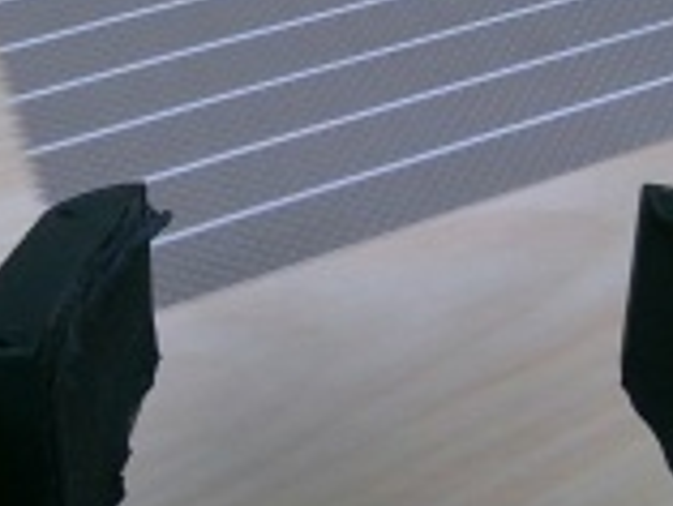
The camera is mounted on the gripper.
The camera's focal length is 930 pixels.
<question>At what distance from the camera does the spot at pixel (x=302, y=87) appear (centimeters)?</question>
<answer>~18.0 cm</answer>
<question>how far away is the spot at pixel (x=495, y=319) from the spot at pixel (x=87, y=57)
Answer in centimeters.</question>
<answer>~9.2 cm</answer>
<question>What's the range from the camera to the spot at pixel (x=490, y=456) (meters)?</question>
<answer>~0.150 m</answer>
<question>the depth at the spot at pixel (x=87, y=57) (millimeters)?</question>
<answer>~179 mm</answer>
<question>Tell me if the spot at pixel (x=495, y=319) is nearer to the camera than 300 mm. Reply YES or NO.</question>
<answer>YES</answer>
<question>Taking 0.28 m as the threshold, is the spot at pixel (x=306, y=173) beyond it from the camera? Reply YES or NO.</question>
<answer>NO</answer>
